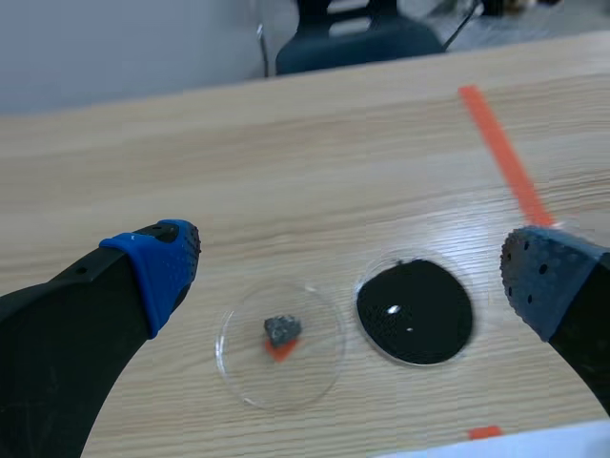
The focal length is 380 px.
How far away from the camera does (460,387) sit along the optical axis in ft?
0.802

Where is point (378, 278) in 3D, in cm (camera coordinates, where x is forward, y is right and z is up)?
(28.9, 5.4, -3.2)

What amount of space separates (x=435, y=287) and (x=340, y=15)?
89.3cm

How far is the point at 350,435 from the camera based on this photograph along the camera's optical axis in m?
0.234

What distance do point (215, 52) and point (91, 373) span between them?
982 millimetres

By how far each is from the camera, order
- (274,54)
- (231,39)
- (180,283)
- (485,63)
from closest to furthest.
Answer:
(180,283) < (485,63) < (231,39) < (274,54)

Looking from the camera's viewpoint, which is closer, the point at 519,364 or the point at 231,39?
the point at 519,364

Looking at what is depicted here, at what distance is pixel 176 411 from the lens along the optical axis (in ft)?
0.816

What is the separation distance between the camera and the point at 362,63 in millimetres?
910

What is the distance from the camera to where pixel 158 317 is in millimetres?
97

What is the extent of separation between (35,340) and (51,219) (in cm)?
34.5

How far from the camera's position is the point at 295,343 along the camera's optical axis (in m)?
0.268

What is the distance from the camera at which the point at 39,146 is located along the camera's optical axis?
0.400 m

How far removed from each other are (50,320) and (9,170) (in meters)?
0.423

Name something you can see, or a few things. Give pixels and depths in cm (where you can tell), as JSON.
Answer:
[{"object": "small grey stone", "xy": [282, 329], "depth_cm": 25.6}, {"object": "clear dish", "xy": [250, 378]}]

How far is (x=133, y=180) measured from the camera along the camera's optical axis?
363 millimetres

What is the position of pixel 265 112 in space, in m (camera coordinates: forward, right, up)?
(0.404, -0.046, 0.133)

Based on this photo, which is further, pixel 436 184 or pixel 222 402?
pixel 436 184
